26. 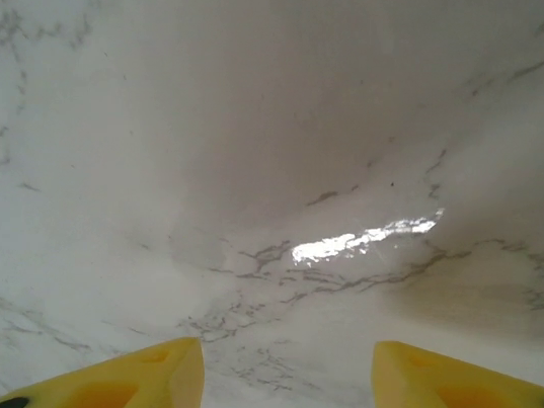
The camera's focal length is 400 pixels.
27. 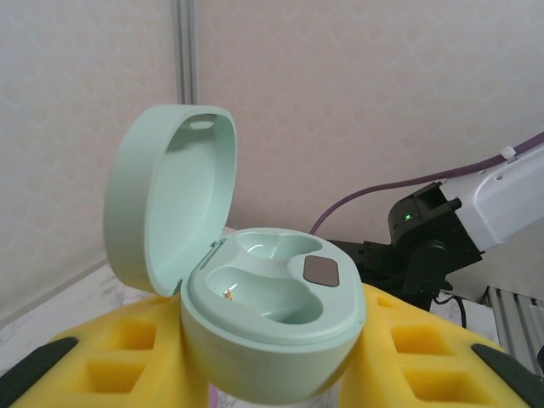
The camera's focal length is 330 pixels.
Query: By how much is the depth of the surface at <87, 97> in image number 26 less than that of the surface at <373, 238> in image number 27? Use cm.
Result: 62.9 centimeters.
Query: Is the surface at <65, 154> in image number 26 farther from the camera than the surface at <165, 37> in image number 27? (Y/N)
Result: N.
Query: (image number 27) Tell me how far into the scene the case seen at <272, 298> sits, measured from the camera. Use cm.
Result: ~8.3 centimeters.
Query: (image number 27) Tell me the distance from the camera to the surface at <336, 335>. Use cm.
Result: ~6.8 centimeters.
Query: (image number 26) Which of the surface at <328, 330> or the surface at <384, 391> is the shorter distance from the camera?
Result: The surface at <384, 391>.
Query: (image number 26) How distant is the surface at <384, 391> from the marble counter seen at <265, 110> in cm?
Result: ~6.4 centimeters.
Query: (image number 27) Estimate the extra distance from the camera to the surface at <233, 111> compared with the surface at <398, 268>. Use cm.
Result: ~46.7 centimeters.
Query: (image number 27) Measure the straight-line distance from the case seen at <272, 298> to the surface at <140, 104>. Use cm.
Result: ~70.4 centimeters.
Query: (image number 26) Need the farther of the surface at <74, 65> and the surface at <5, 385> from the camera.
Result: The surface at <5, 385>.
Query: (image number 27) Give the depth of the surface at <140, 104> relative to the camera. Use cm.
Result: ~68.9 centimeters.
